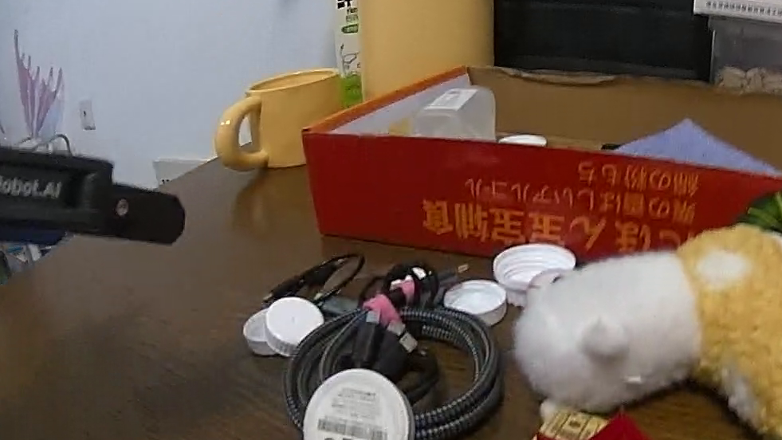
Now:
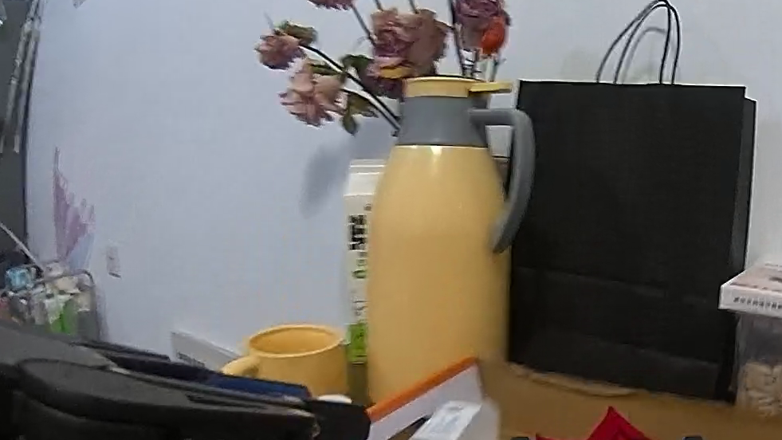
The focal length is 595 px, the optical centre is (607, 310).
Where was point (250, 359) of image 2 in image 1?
[251, 98]
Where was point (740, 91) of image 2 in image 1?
out of view
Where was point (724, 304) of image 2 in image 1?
[697, 8]
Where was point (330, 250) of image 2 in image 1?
[313, 30]
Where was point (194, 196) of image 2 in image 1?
[167, 23]
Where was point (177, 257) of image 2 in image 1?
[154, 88]
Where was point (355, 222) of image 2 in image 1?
out of view
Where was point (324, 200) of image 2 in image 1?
out of view
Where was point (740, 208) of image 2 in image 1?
out of view
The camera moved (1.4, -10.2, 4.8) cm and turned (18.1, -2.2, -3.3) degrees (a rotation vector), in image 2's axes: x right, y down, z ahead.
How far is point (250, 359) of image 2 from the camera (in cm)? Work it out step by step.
Match in image 1: (251, 98)
Lens distortion: too large to triangulate
Depth by eye ≈ 44.2 cm
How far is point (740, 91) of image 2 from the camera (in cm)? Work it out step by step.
Match in image 1: out of view, so can't triangulate
Depth by eye ≈ 50.6 cm
